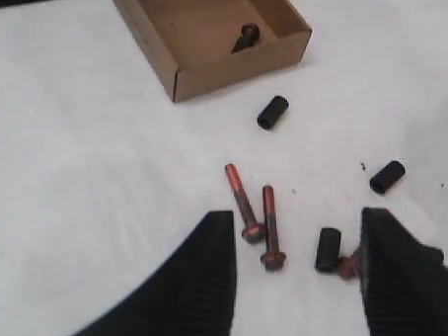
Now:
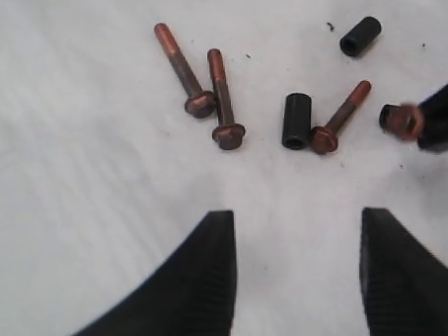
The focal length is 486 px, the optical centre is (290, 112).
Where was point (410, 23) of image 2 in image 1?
[433, 163]
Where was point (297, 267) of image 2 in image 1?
out of view
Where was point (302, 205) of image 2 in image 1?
[326, 323]
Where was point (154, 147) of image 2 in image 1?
hidden
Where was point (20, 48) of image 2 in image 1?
[130, 183]
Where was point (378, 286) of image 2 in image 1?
on the gripper
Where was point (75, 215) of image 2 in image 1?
hidden
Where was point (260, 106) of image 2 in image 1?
[299, 234]
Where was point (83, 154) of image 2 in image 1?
hidden
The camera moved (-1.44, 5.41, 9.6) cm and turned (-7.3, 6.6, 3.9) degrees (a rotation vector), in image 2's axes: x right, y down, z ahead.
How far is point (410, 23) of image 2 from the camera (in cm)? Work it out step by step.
In image 1: (433, 163)
Lens distortion: small
Corrected for the turn = (433, 163) rotated by (7.3, -6.6, -3.9) degrees = (374, 93)
Parallax in y = 93 - 23 = 70 px
Pixels from centre = 93 - 112 = -19 px
Depth = (focal length · move down - pixels from centre · move ahead) / parallax = (486 · 5.41 - (-19) · 9.6) / 70 = (2629.26 - (-182.4)) / 70 = 2811.66 / 70 = 40.2 cm
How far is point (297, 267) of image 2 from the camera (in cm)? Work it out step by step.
In image 1: out of view, so can't triangulate
Depth ≈ 26.8 cm
